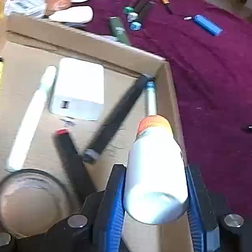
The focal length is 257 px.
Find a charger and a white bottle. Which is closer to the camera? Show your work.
Charger: at (78, 88), depth: about 23.4 cm
White bottle: at (155, 174), depth: about 10.2 cm
Compare the depths: 10.2 < 23.4
Closer: white bottle
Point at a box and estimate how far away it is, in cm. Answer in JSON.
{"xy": [170, 91], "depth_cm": 27.8}
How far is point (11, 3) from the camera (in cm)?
27.8
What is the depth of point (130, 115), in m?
0.276
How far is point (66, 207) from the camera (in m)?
0.177
